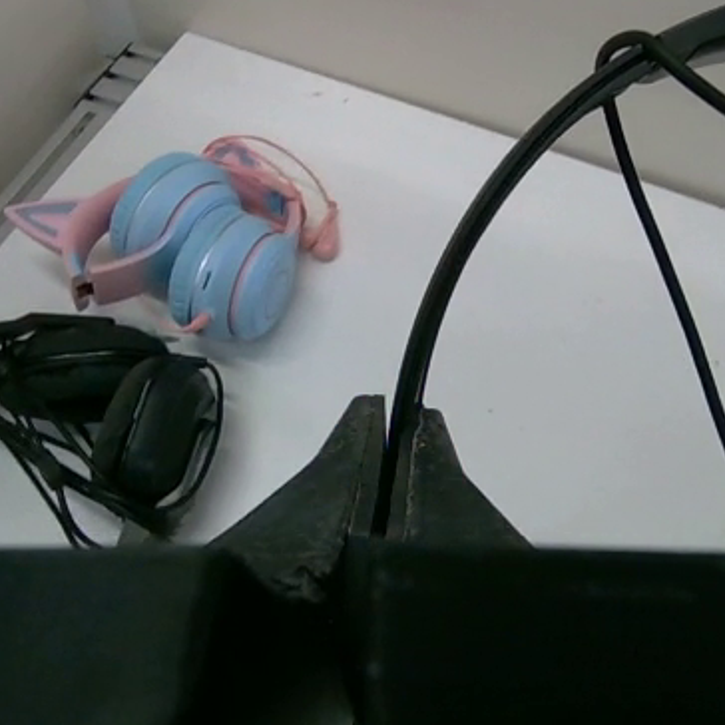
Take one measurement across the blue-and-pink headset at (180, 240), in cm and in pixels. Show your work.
True size ≈ 12.0 cm
Opposite edges: (154, 160), (214, 338)
Size in the image = √((214 - 154)² + (338 - 160)²) = 188 px
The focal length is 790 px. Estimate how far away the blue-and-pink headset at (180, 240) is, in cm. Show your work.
Distance = focal length × true size / size in the image = 790 × 12.0 / 188 = 50.4 cm
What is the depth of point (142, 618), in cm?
3.2
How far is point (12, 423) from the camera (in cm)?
45.4
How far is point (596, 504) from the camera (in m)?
0.477
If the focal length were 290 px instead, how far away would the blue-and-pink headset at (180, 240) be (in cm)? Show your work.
Distance = focal length × true size / size in the image = 290 × 12.0 / 188 = 18.5 cm
